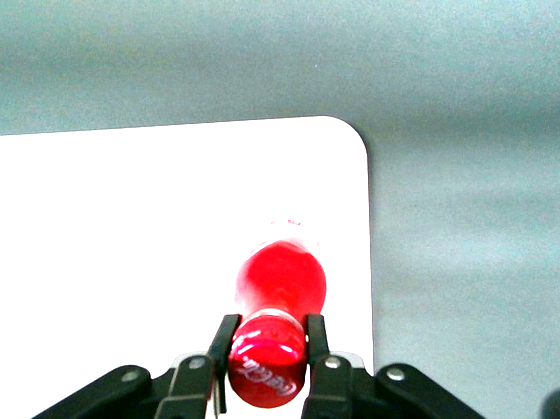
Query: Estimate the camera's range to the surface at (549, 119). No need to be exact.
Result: 11 in
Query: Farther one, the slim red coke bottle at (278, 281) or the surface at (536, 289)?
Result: the surface at (536, 289)
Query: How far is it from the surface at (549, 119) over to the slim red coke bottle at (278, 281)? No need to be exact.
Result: 10 in
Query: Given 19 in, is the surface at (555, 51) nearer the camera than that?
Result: yes
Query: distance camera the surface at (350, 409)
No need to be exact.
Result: 3 in
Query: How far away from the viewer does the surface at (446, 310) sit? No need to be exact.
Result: 12 in
